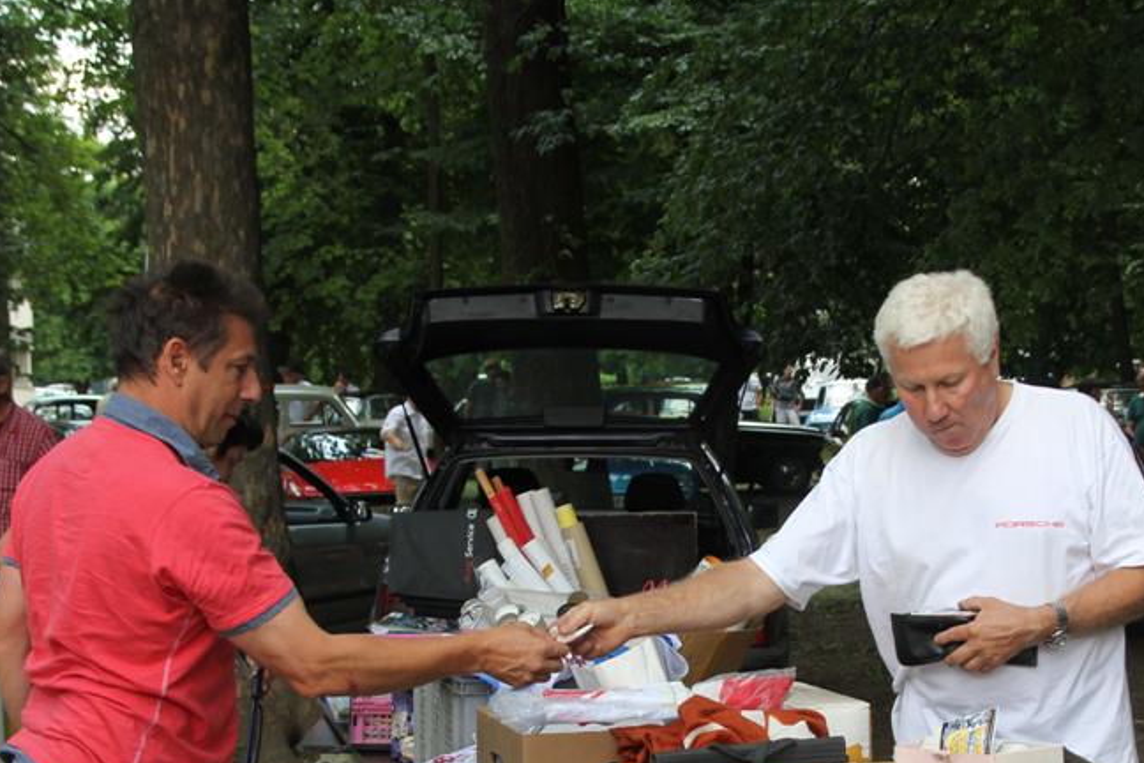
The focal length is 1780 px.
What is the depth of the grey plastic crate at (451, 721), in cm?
484.0
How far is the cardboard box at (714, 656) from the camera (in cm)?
524.6
